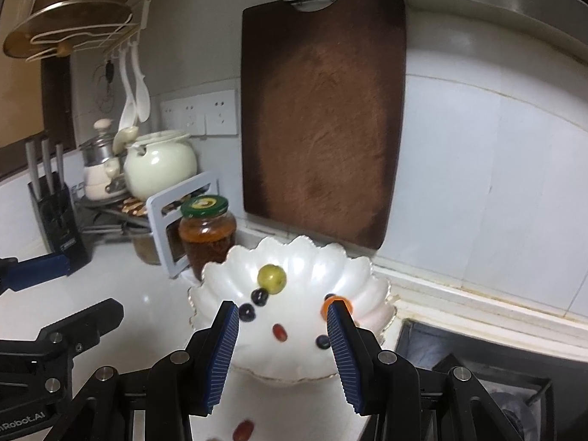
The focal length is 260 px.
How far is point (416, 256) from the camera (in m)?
0.390
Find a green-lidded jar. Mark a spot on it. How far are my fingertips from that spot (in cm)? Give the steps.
Where the fingertips would meet: at (284, 309), depth ≈ 12.9 cm
Green-lidded jar: at (209, 224), depth ≈ 41.1 cm
Forward = object depth − fingertip depth = 41.1 − 12.9 = 28.2 cm
Right of the fingertips ≈ -11.9 cm
Down from the fingertips ≈ -5.5 cm
Total distance = √(forward² + right² + down²) = √(28.2² + (-11.9)² + (-5.5)²) = 31.1 cm
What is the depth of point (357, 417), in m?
0.243
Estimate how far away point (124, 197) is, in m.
0.511
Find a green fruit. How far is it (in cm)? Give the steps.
Location: (270, 277)
Opposite edges: (259, 269), (284, 287)
Apparent size = √((284 − 259)² + (287 − 269)²) = 31 px
Actual size ≈ 5.0 cm
Distance from the camera = focal length × actual size / apparent size = 260 × 5.0 / 31 = 41.9 cm
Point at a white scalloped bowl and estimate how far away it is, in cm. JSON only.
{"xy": [315, 271], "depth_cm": 45.6}
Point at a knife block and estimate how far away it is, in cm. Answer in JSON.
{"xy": [57, 234], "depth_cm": 43.0}
